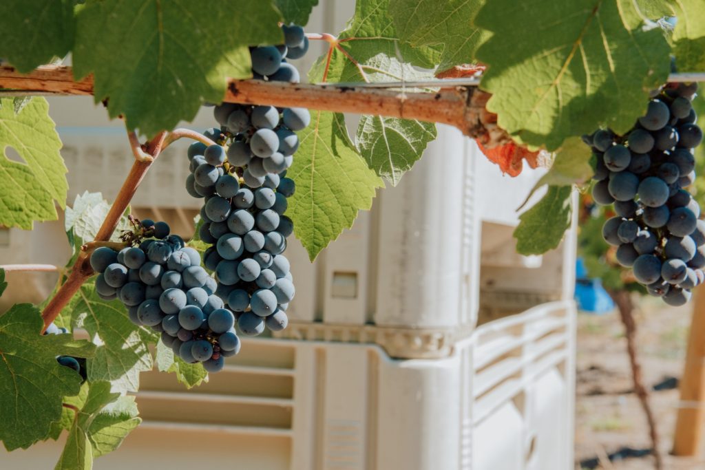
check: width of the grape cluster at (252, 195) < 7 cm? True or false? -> true
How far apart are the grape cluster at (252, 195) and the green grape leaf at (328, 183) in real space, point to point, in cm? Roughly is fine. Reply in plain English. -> The distance separating the grape cluster at (252, 195) and the green grape leaf at (328, 183) is roughly 6 cm.
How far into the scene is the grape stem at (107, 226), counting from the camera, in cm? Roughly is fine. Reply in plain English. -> The z-distance from the camera to the grape stem at (107, 226) is 60 cm.
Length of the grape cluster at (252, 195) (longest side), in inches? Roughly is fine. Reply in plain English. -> Measured along its longest side, the grape cluster at (252, 195) is about 6 in.
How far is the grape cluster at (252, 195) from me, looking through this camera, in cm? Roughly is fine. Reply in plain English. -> The range from the camera to the grape cluster at (252, 195) is 56 cm.
